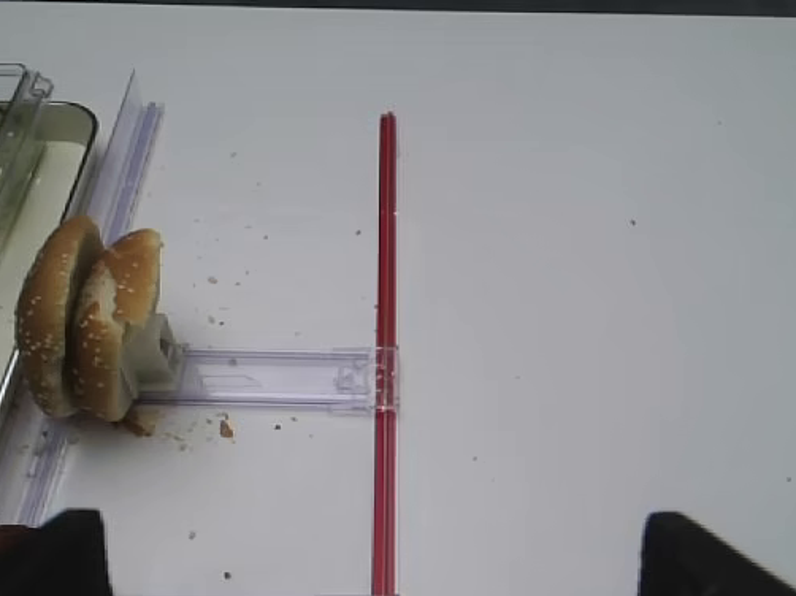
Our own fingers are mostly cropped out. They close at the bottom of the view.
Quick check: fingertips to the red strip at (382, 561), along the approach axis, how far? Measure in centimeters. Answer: 19.3
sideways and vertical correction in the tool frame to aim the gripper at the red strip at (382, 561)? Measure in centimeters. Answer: right: 0.5 / down: 14.2
